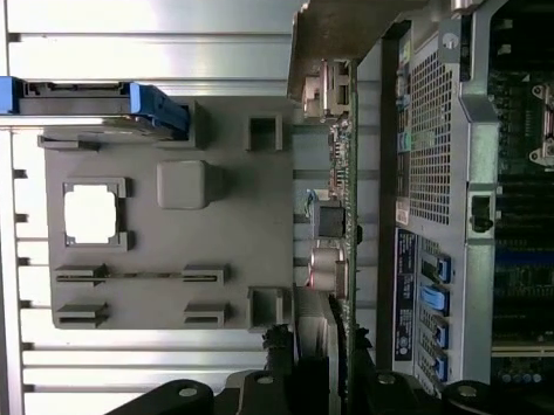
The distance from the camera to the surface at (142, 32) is 40.9 centimeters.
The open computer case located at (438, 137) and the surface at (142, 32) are 27.4 centimeters apart.
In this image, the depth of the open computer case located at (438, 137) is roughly 29.2 centimeters.
